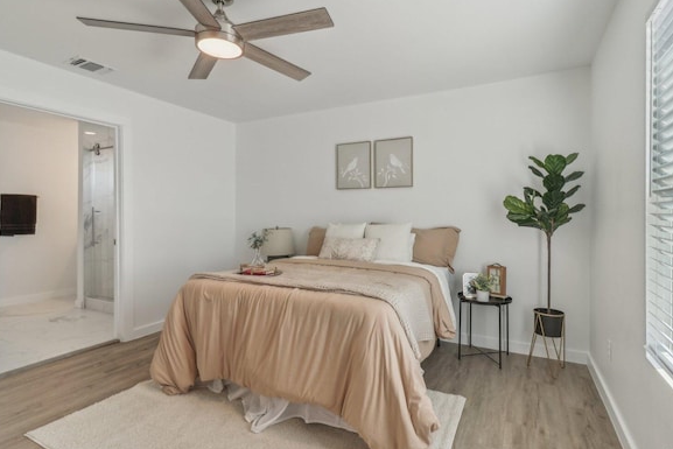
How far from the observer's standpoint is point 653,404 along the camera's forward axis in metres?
1.51

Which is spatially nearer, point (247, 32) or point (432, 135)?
point (247, 32)

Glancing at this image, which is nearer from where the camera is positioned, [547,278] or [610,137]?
[610,137]

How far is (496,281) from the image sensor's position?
10.4 ft

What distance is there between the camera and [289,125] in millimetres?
4595

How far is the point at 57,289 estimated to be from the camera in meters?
5.66

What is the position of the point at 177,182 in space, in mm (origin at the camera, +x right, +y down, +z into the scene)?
(-1876, -501, 4239)

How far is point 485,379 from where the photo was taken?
2.78 metres

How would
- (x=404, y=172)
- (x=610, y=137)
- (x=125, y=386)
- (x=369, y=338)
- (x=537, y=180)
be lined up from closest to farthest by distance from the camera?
(x=369, y=338)
(x=610, y=137)
(x=125, y=386)
(x=537, y=180)
(x=404, y=172)

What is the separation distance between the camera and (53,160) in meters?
5.56

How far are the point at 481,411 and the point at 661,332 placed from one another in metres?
1.20

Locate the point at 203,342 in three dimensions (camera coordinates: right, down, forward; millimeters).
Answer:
(-898, 796, 2445)

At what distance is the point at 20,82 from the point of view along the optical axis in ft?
9.61

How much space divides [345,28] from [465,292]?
2.39 meters

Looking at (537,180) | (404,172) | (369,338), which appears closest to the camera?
(369,338)

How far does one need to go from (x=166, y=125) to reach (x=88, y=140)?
165 centimetres

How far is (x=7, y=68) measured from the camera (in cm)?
285

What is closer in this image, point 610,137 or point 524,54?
point 610,137

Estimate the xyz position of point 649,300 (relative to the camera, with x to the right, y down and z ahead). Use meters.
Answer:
(1.44, 0.35, 1.61)

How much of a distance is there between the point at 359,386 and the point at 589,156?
2.76 metres

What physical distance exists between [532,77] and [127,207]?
13.7ft

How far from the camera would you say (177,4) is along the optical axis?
2.15 meters

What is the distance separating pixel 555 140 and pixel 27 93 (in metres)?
4.53
